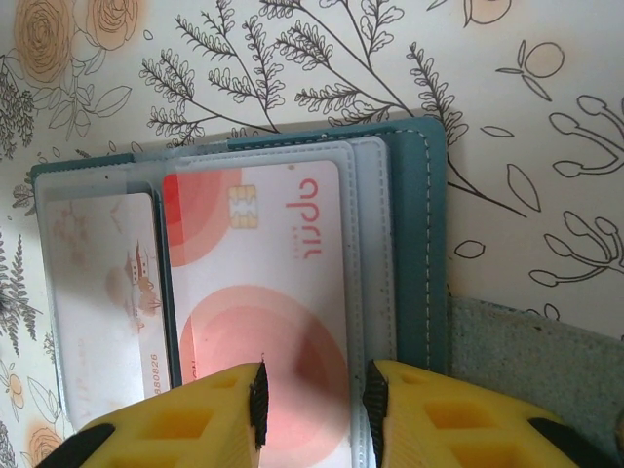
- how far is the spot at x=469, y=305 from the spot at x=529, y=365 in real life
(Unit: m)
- 0.017 m
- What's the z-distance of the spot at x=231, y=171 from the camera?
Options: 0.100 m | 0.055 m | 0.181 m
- 0.100 m
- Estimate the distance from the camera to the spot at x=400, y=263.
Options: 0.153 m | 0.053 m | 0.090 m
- 0.090 m
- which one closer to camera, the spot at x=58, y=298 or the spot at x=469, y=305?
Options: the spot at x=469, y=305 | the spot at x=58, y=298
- the spot at x=469, y=305
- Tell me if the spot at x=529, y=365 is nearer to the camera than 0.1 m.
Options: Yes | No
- Yes
